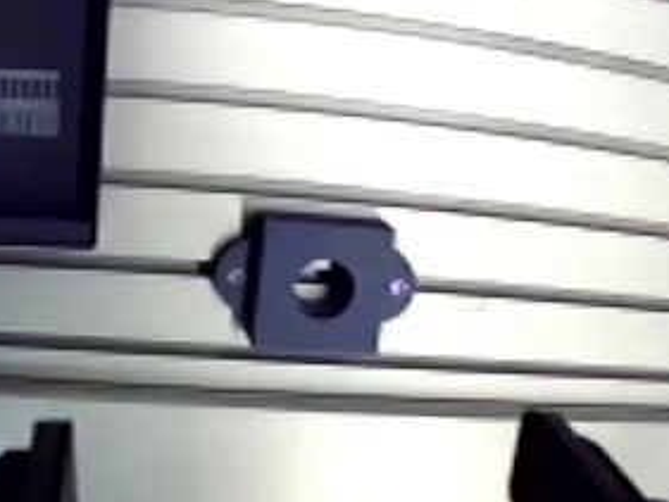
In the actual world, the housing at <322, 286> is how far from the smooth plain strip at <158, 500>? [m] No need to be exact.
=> About 0.17 m, straight-line.
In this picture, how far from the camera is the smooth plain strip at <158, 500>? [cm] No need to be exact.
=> Maybe 54 cm.
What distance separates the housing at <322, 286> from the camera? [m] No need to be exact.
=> The housing at <322, 286> sits about 0.53 m away.
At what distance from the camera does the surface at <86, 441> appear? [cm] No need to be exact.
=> The camera is 52 cm from the surface at <86, 441>.
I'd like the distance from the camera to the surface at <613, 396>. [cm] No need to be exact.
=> Close to 61 cm.
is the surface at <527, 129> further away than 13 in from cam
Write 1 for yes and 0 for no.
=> 1
